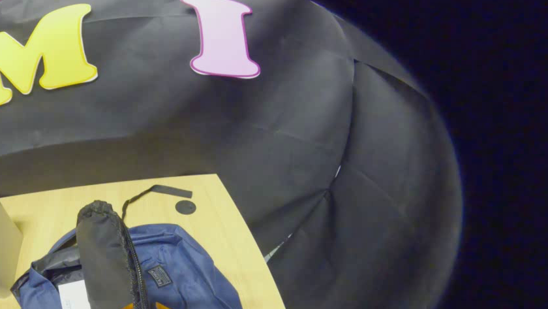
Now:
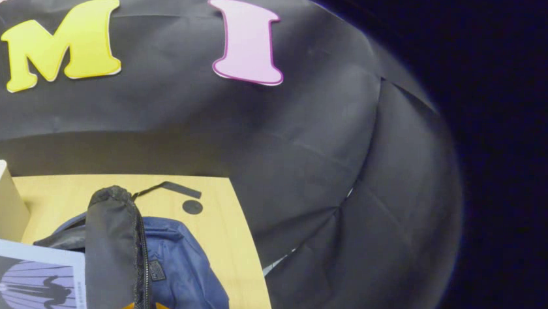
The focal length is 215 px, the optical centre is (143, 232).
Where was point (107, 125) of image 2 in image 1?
[89, 134]
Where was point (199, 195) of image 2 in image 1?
[190, 194]
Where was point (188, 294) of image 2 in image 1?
[197, 294]
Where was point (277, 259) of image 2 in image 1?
[275, 246]
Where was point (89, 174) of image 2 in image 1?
[76, 186]
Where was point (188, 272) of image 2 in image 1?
[193, 272]
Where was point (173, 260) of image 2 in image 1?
[176, 263]
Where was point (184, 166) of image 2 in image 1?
[172, 167]
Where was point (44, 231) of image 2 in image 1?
[40, 250]
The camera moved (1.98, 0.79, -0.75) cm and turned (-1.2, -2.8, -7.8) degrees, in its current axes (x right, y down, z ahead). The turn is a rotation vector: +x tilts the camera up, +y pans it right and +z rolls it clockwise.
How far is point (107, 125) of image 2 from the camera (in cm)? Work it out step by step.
Match in image 1: (89, 134)
Lens distortion: too large to triangulate
Estimated depth ≈ 50.1 cm
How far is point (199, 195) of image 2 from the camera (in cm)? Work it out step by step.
Match in image 1: (190, 194)
Lens distortion: too large to triangulate
Estimated depth ≈ 60.1 cm
